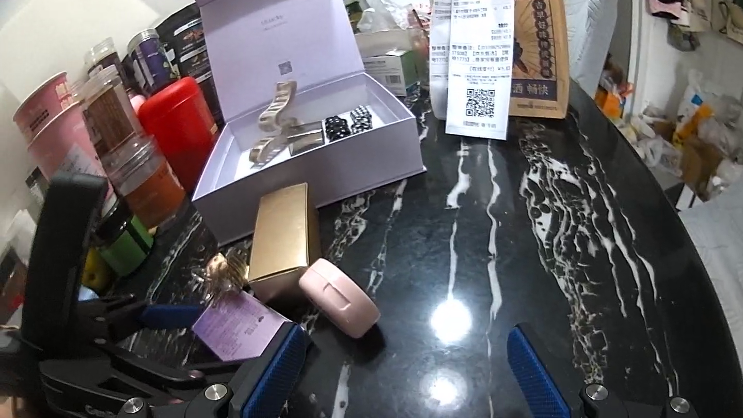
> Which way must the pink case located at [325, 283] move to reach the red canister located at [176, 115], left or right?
left
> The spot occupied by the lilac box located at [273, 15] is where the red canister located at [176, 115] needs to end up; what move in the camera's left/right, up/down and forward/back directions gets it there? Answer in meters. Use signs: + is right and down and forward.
0.096, -0.180, 0.056
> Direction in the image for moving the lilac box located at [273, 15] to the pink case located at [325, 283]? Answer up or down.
down
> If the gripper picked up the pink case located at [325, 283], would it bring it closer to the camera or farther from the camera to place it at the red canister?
farther
